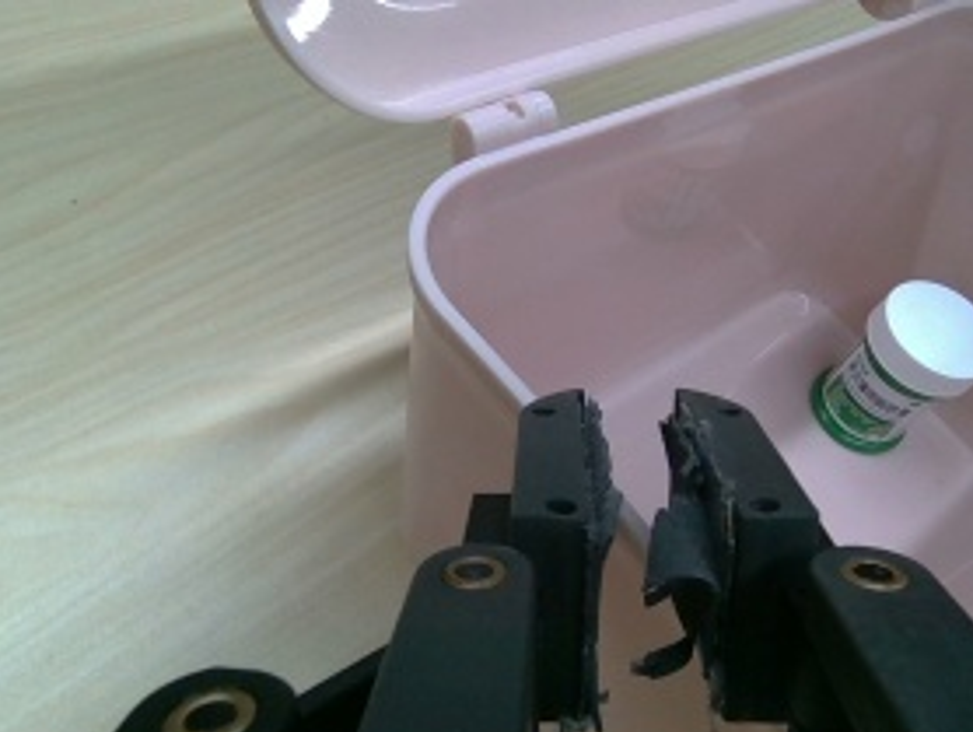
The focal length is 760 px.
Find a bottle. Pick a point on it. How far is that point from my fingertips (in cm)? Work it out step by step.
Where the fingertips would meet: pixel (631, 470), depth ≈ 11.4 cm
Bottle: pixel (925, 355), depth ≈ 24.2 cm
Ahead = object depth - fingertip depth = 24.2 - 11.4 = 12.8 cm
Right of the fingertips ≈ 10.5 cm
Down from the fingertips ≈ -2.8 cm
Distance = √(ahead² + right² + down²) = √(12.8² + 10.5² + (-2.8)²) = 16.8 cm
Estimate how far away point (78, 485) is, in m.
0.216
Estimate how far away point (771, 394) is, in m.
0.293
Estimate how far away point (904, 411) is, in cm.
26.5
